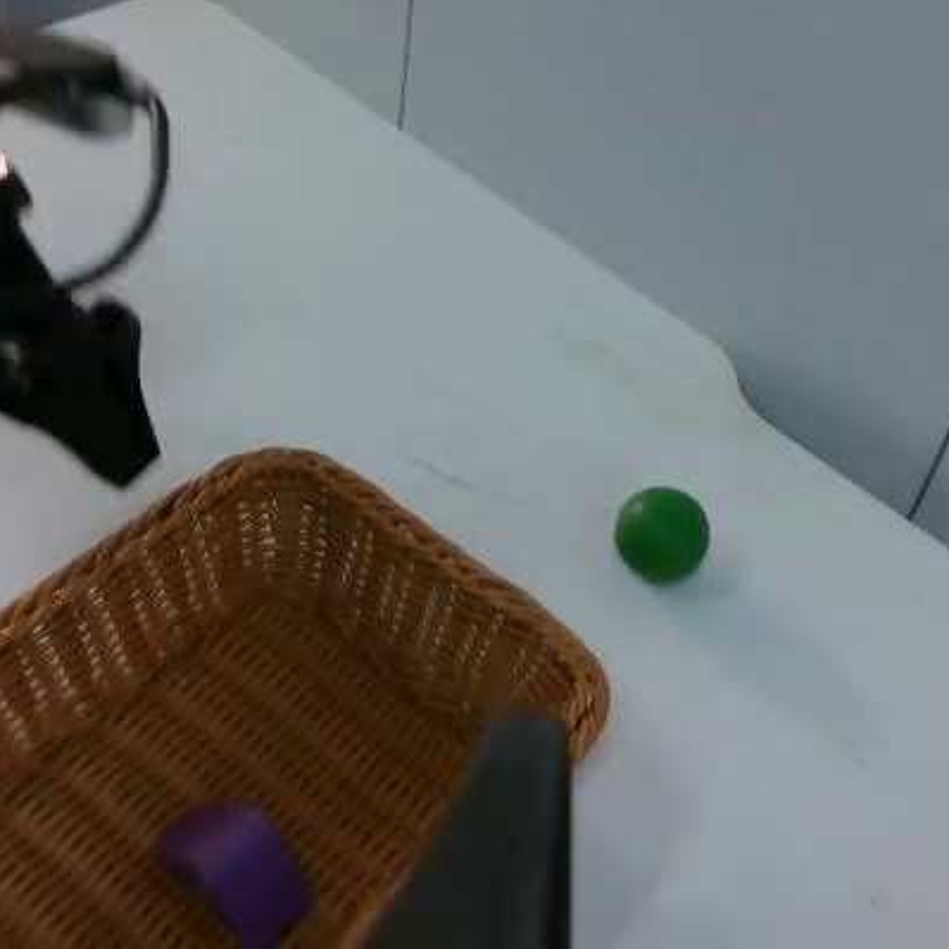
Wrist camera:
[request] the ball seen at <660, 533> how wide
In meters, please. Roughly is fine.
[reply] 0.04 meters.
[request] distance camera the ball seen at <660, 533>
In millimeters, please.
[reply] 668 millimeters.
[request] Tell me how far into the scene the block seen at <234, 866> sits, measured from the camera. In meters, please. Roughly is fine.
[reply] 0.51 meters.
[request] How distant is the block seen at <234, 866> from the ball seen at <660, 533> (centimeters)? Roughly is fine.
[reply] 25 centimeters.
